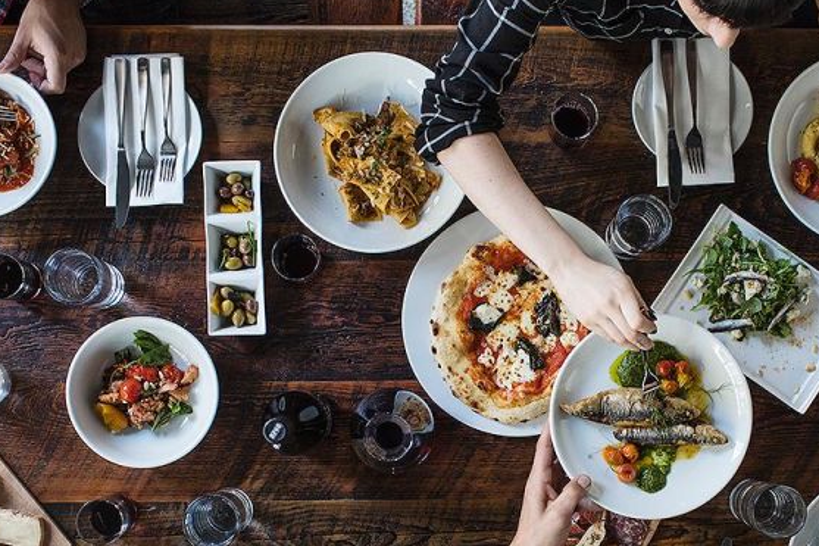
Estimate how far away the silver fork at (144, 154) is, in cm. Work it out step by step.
Opposite edges: (146, 59), (145, 197)
Physical span ≈ 36.5 cm
Span in the image = √((146 - 145)² + (197 - 59)²) = 138 px
Focal length ≈ 860 px
Distance from the camera = focal length · physical span / span in the image = 860 · 36.5 / 138 = 227.5 cm
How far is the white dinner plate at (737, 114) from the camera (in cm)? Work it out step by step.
Opposite edges: (631, 108), (754, 108)
Physical span ≈ 32.8 cm
Span in the image = 754 - 631 = 123 px
Distance from the camera = focal length · physical span / span in the image = 860 · 32.8 / 123 = 229.3 cm
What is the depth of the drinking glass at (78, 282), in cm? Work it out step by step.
Opposite edges: (42, 279), (125, 279)
Physical span ≈ 21.9 cm
Span in the image = 125 - 42 = 83 px
Distance from the camera = focal length · physical span / span in the image = 860 · 21.9 / 83 = 226.9 cm
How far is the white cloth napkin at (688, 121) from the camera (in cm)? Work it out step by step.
Opposite edges: (691, 39), (693, 186)
Physical span ≈ 38.8 cm
Span in the image = √((693 - 691)² + (186 - 39)²) = 147 px
Distance from the camera = focal length · physical span / span in the image = 860 · 38.8 / 147 = 227.0 cm
